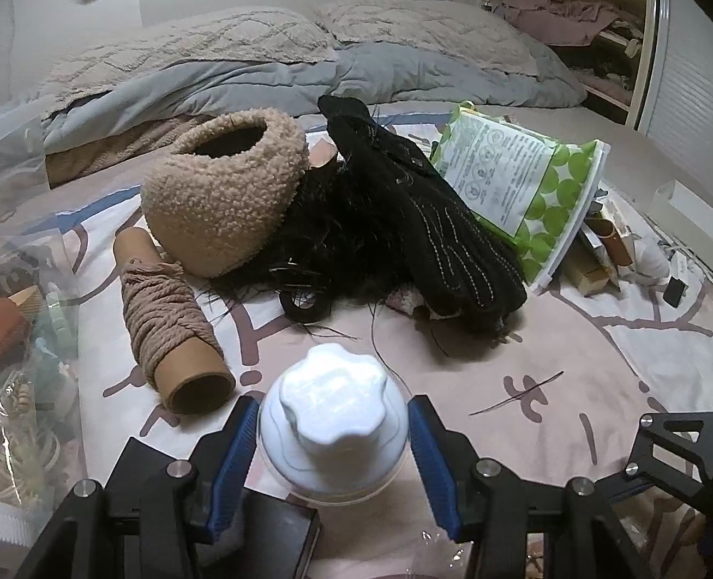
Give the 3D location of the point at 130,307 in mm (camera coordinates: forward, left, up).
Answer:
(186, 150, -9)

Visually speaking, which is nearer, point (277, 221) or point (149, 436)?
point (149, 436)

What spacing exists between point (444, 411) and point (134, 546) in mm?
174

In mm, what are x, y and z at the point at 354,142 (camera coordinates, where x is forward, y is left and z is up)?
(239, 0, 113)

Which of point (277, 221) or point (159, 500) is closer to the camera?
point (159, 500)

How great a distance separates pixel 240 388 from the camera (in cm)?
19.1

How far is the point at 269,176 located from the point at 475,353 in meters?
0.18

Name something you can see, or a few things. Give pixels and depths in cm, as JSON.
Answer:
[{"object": "printed bedsheet", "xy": [525, 360], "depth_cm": 20.7}]

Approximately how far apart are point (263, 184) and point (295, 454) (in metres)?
0.17

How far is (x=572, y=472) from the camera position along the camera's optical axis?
0.15m

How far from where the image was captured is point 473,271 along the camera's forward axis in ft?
0.65

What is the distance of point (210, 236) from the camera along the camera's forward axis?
0.706 feet

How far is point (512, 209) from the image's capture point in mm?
256

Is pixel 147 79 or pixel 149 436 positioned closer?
pixel 149 436

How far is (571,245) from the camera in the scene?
0.28 meters

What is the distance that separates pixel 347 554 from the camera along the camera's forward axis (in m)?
0.12

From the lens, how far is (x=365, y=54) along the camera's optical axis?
63.5cm

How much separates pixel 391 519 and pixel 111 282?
1.028 ft
